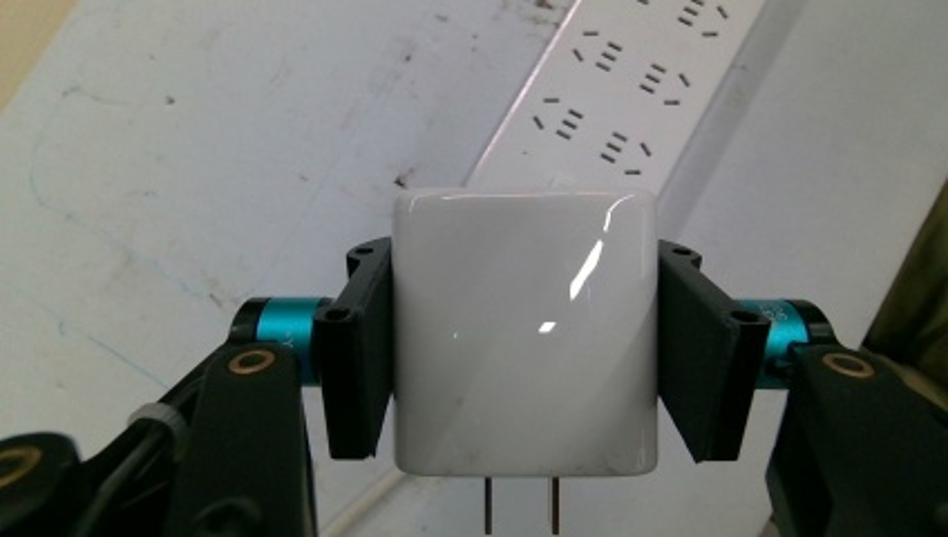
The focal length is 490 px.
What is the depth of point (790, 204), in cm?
26.3
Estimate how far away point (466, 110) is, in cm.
28.2
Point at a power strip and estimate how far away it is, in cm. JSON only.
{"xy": [604, 117], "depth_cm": 24.7}
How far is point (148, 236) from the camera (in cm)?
28.6
